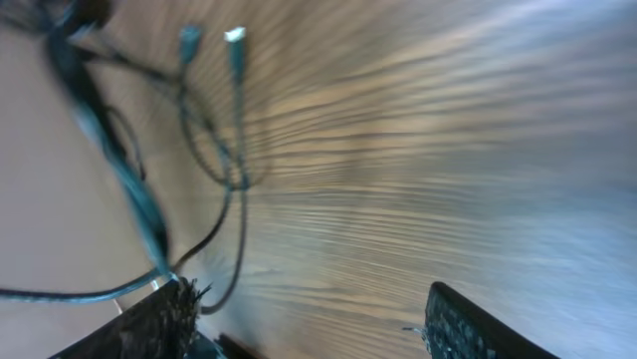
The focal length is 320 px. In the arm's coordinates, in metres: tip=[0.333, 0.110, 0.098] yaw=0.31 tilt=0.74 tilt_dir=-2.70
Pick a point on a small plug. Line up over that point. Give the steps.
Small plug: pixel (191, 31)
Where the gripper would land: (458, 169)
Error right in the image ≈ -0.252 m
Error up in the image ≈ 0.048 m
Image right, in the arm's axes = (cos(yaw), sin(yaw)) = (cos(0.31), sin(0.31)) = (0.952, 0.305)
Image up, in the arm's axes = (-sin(yaw), cos(yaw)) = (-0.305, 0.952)
Move = error right · image right + error up · image up = -0.252 · (0.952, 0.305) + 0.048 · (-0.305, 0.952) = (-0.255, -0.031) m
Target = tip + move = (0.333, 0.110) + (-0.255, -0.031) = (0.078, 0.079) m
Distance to move = √((-0.255)² + (-0.031)²) = 0.257 m
Lined up before moving (within 0.02 m)? 0.257 ≥ 0.02, so no
